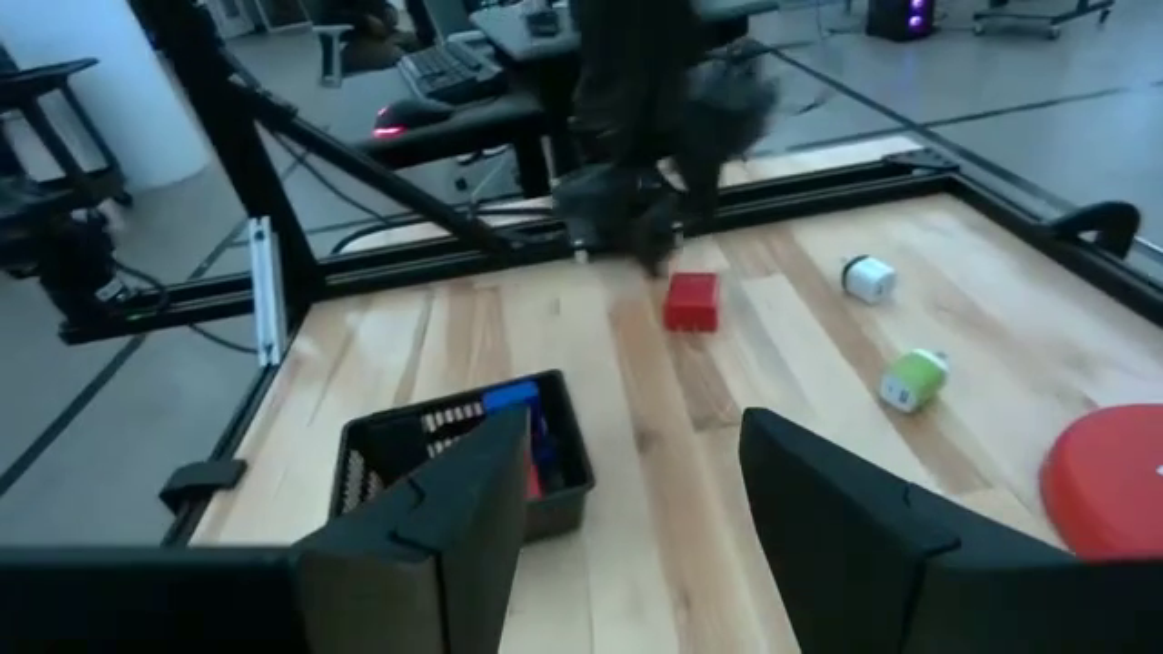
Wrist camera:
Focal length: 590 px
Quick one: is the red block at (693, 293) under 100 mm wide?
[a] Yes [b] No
a

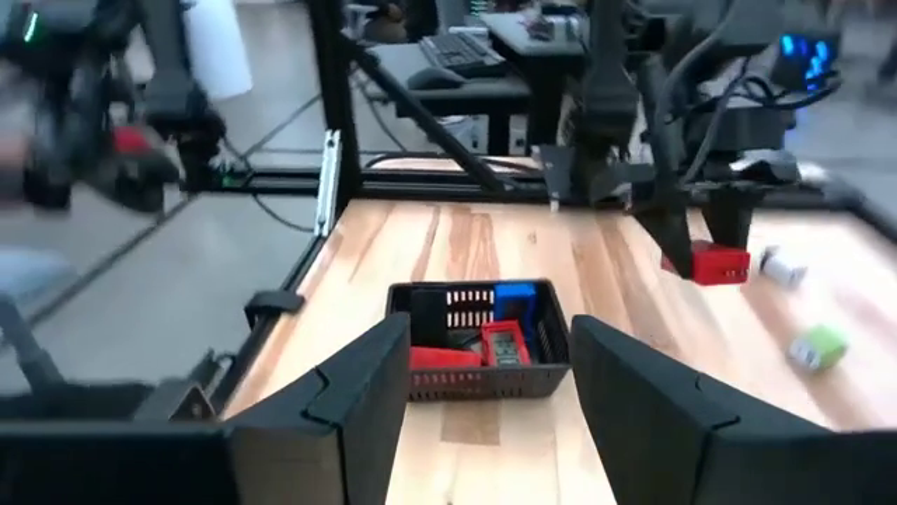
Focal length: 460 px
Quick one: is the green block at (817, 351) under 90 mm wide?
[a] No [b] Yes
b

